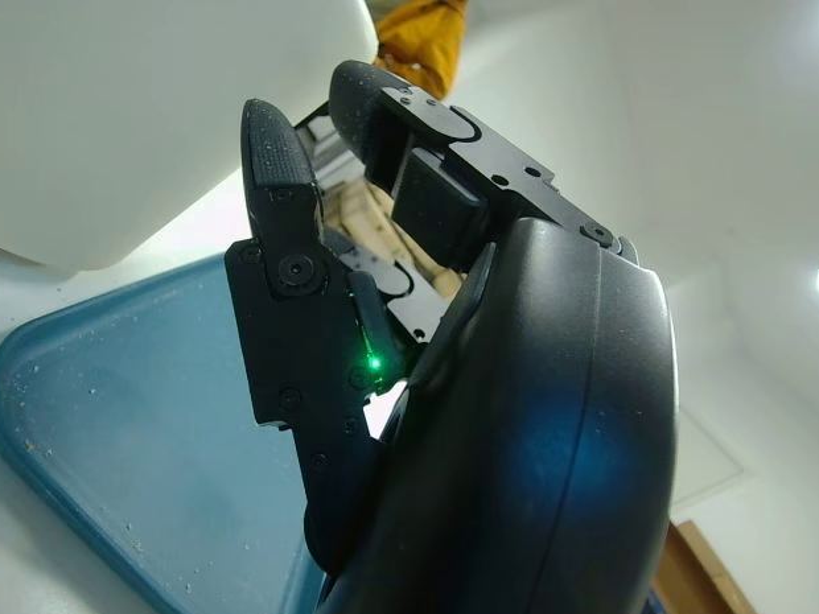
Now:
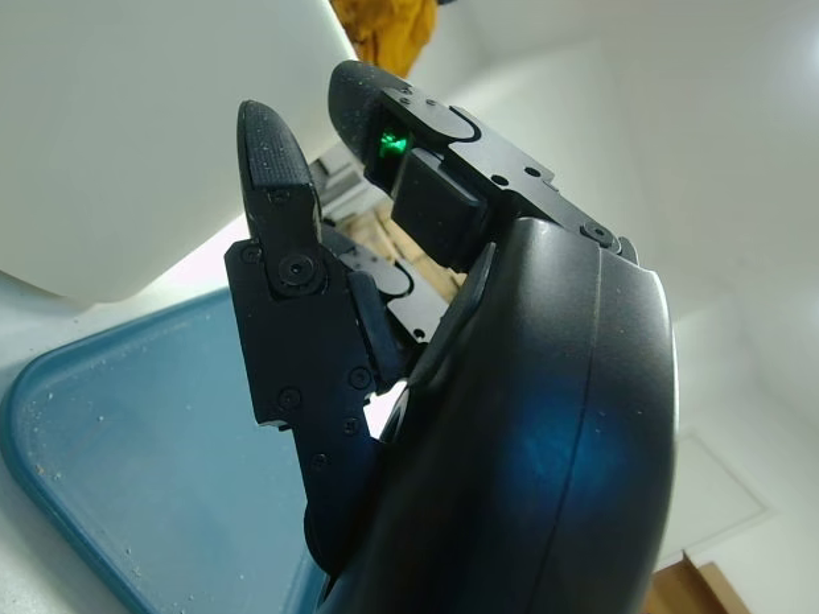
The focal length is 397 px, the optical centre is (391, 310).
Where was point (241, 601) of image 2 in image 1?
[246, 572]
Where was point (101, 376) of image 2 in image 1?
[89, 348]
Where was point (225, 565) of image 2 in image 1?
[229, 537]
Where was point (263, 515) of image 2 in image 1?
[265, 486]
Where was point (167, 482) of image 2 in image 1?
[165, 456]
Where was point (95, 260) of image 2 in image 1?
[76, 223]
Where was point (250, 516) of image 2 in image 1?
[252, 488]
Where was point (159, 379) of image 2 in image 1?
[151, 350]
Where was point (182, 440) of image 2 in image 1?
[179, 412]
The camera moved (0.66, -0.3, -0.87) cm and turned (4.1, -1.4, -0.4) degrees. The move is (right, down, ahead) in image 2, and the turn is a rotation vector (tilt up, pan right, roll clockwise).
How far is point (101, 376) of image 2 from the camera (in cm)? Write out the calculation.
Same point in image 1: (89, 348)
Lens distortion: small
Corrected for the turn = (89, 348) rotated by (-4.1, 1.4, 0.4) degrees = (101, 374)
Shift in y = 374 - 376 = -2 px, too small to triangulate
Depth ≈ 17.4 cm
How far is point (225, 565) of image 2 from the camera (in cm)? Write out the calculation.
Same point in image 1: (229, 537)
Lens distortion: small
Corrected for the turn = (229, 537) rotated by (-4.1, 1.4, 0.4) degrees = (231, 573)
Shift in y = 573 - 565 = 8 px, too small to triangulate
Depth ≈ 17.9 cm
